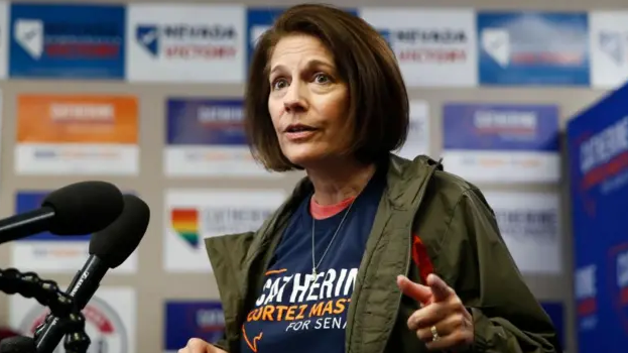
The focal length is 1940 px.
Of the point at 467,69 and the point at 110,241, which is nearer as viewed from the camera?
the point at 110,241

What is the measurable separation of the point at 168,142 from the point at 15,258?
2.70 ft

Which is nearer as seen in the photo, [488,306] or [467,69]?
[488,306]

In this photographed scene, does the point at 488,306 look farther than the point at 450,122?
No

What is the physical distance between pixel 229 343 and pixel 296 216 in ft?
1.21

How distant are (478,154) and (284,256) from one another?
4.55m

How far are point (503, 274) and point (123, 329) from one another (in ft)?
15.9

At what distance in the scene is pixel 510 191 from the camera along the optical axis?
845 centimetres

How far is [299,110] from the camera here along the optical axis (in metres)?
3.85

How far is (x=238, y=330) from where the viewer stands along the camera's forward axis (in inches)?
154

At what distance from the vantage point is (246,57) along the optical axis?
334 inches

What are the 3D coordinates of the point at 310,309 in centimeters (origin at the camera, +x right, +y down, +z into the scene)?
(-1, 25, 361)

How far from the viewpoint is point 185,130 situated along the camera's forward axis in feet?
27.5

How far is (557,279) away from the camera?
8.44 m

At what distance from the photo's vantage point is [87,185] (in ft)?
8.07

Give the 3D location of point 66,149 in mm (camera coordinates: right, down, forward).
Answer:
(-1056, -114, 8272)

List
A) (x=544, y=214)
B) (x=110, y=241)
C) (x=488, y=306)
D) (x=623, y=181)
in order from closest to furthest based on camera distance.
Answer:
1. (x=110, y=241)
2. (x=488, y=306)
3. (x=623, y=181)
4. (x=544, y=214)

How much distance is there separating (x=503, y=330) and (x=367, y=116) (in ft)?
2.21

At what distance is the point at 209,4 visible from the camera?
853 centimetres

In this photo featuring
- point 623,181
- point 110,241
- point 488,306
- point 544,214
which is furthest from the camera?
point 544,214

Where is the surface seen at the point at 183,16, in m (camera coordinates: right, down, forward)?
(-0.57, -0.70, 8.52)

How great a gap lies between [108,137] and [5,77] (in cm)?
51

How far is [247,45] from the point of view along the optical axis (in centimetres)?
849
